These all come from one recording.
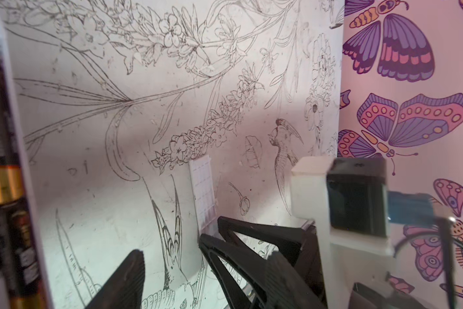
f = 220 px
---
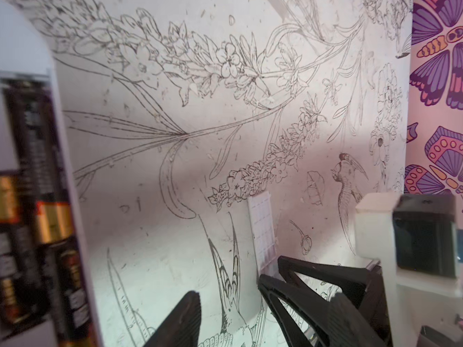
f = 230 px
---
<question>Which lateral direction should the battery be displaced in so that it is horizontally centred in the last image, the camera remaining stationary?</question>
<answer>right</answer>
